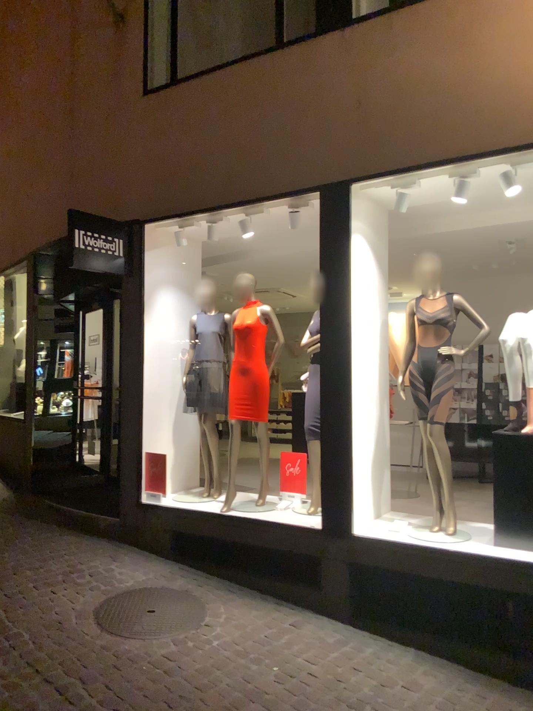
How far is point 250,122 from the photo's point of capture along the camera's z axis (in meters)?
4.48

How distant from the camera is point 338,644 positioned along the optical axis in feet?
11.5

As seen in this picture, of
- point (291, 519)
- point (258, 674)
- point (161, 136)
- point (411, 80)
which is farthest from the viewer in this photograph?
point (161, 136)

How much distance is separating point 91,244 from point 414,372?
2.80 meters

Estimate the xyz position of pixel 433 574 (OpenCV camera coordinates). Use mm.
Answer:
(1024, 1386, 3600)

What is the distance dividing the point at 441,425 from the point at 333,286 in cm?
123

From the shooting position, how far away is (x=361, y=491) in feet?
13.4

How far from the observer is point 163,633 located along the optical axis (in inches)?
137

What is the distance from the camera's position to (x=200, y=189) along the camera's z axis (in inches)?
186

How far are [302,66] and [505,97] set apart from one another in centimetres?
148

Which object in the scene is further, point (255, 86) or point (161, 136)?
point (161, 136)

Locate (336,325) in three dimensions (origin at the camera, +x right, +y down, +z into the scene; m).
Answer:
(0.51, -0.16, 4.24)

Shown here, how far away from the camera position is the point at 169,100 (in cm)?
487

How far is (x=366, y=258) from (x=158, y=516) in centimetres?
263

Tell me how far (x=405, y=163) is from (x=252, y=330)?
5.64ft

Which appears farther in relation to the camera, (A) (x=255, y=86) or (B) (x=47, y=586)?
(A) (x=255, y=86)

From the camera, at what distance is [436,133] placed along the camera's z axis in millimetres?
3701

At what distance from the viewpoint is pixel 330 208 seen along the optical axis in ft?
13.9

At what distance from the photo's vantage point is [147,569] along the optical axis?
4375 millimetres

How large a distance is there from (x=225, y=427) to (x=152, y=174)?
7.19 ft

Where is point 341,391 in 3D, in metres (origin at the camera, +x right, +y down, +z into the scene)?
(0.53, 0.31, 4.13)

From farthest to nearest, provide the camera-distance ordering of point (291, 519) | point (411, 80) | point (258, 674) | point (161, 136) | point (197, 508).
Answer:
point (161, 136)
point (197, 508)
point (291, 519)
point (411, 80)
point (258, 674)
